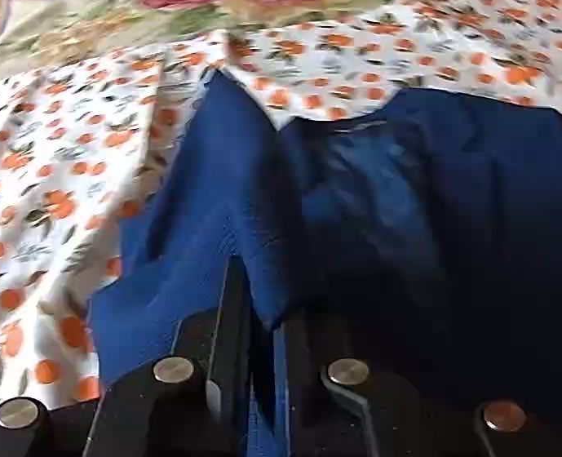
Prompt: Estimate how far the spot at <46, 153> lies from the spot at <521, 130> in the physical scene. No need to be exact.
Response: Looks like 50 cm.

Prompt: the depth at the spot at <356, 442>? No need to be exact.
Response: I'd estimate 7 cm.

Prompt: Camera distance of the spot at <521, 130>? No need to be exact.
Response: Somewhere near 43 cm.

